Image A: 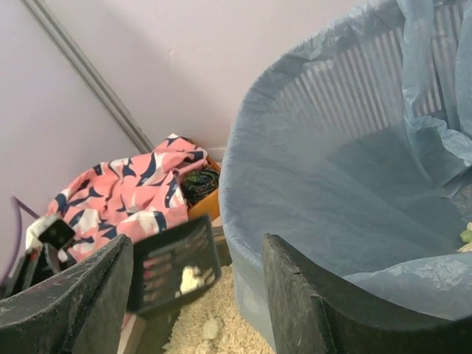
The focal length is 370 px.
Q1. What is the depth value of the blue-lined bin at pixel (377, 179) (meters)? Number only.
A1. 0.340

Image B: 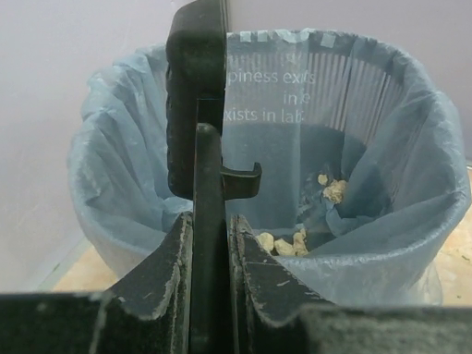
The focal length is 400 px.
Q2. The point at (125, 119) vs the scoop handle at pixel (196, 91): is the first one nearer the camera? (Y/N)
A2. N

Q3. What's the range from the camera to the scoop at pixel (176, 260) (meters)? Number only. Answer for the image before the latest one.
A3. 0.396

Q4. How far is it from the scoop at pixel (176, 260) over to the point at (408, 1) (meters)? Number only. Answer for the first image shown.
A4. 0.311

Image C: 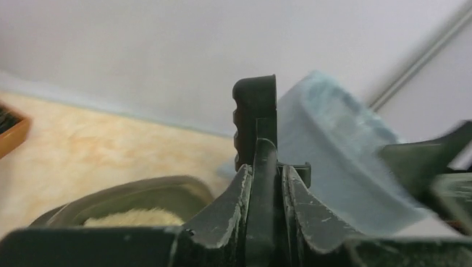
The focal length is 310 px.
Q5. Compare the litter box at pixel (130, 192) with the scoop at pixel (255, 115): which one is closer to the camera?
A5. scoop

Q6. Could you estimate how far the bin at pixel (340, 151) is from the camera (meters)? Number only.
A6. 0.376

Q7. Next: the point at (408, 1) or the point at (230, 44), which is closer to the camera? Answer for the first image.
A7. point at (408, 1)

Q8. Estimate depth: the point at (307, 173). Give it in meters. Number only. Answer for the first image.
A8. 0.320

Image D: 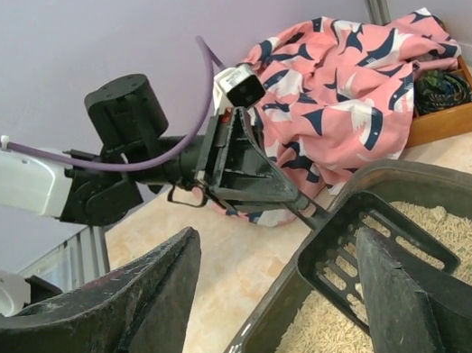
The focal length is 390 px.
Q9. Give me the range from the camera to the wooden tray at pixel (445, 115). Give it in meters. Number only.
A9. 0.509

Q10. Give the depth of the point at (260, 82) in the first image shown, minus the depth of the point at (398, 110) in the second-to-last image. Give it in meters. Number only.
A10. -0.571

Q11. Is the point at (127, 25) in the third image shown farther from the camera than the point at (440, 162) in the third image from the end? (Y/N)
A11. Y

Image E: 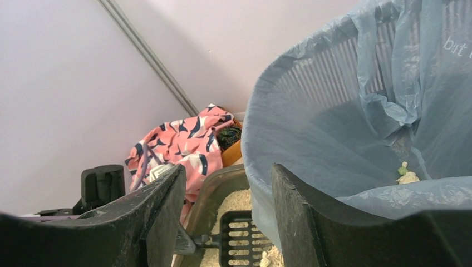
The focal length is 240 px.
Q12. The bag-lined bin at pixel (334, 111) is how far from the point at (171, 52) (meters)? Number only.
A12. 0.663

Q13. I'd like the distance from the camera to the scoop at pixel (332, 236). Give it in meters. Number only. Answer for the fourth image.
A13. 0.348

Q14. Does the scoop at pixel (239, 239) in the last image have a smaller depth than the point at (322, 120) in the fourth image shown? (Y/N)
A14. Y

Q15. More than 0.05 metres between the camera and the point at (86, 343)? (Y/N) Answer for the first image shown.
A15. Y

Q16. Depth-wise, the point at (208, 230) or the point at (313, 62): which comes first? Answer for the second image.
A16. point at (208, 230)

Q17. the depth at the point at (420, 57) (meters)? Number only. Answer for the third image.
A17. 0.829

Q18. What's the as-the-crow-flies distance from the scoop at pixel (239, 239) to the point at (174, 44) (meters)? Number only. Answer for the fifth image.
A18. 0.633

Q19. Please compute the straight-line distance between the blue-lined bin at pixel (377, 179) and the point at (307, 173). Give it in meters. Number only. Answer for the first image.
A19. 0.069

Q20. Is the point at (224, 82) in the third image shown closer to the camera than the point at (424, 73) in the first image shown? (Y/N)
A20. N

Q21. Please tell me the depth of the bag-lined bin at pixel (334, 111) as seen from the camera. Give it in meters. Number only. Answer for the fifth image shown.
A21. 0.318

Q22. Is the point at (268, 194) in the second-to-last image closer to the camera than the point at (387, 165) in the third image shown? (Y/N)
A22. N

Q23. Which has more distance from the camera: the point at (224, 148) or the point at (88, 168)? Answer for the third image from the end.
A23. point at (224, 148)

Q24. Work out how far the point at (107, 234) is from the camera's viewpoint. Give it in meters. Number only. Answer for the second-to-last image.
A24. 0.783

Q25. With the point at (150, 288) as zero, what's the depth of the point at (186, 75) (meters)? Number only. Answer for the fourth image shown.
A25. 0.650

